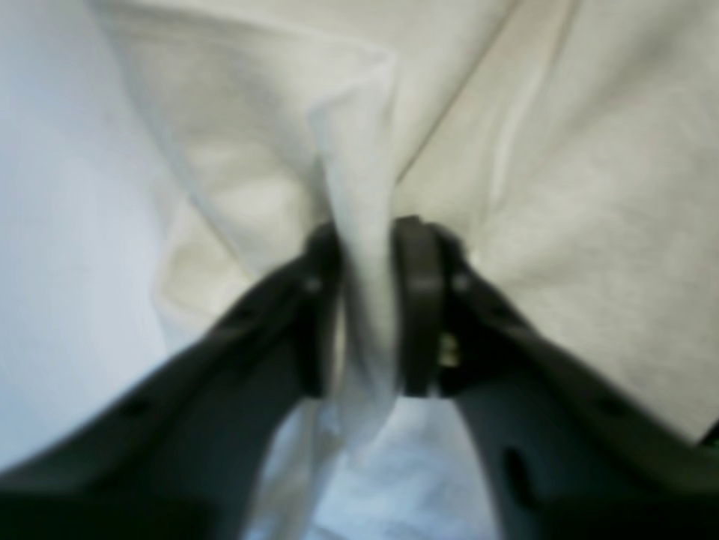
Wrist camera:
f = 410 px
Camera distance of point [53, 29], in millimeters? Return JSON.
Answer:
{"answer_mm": 106}
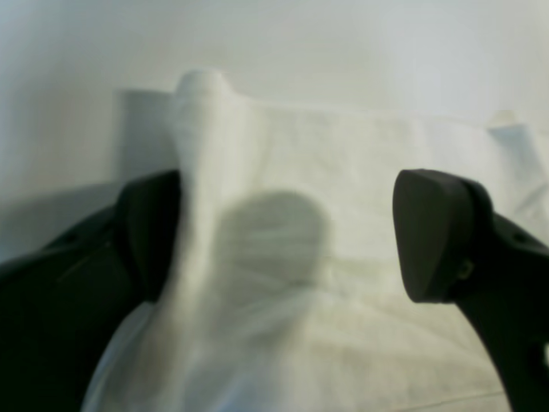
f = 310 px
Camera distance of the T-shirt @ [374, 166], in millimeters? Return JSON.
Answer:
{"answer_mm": 149}
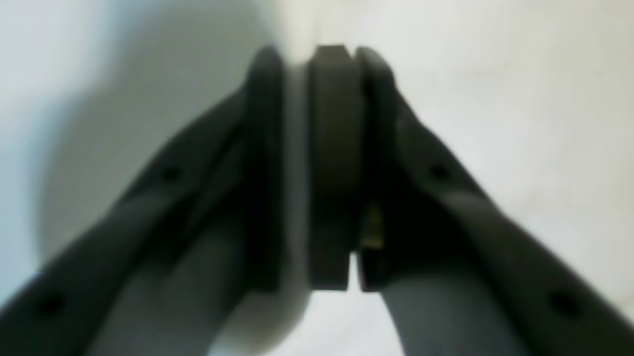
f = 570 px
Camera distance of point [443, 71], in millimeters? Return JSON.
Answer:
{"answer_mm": 140}
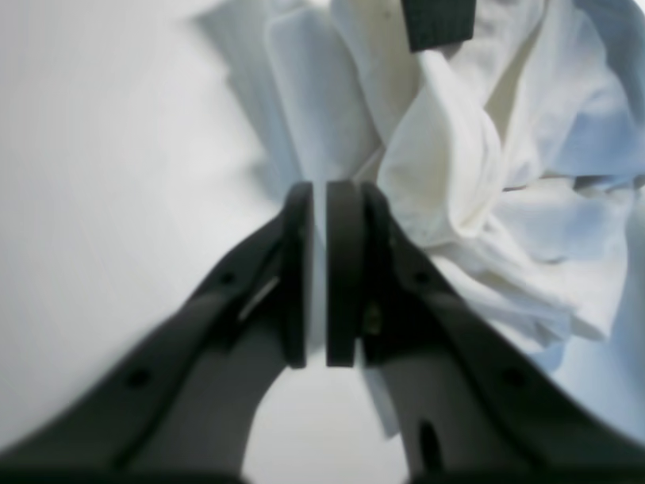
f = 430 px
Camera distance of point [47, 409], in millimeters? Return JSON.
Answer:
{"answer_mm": 122}
